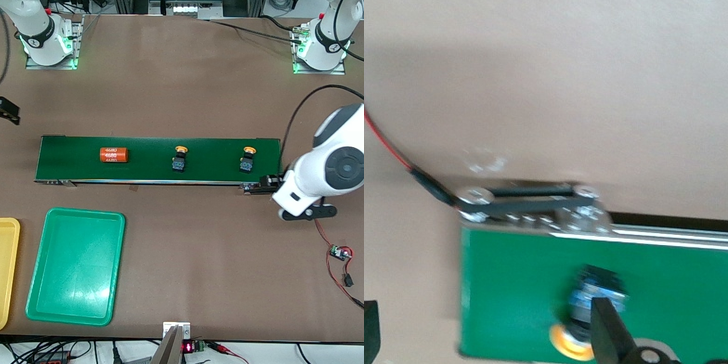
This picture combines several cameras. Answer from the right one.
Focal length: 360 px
Query: How distant is the yellow button located at (x=570, y=346) from the gripper fingertips (millimeters)?
Result: 213
